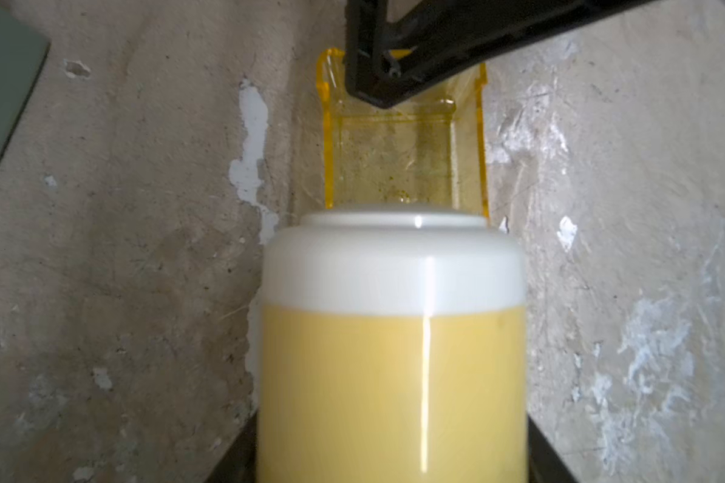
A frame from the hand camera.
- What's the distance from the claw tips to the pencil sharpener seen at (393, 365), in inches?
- 2.0 inches
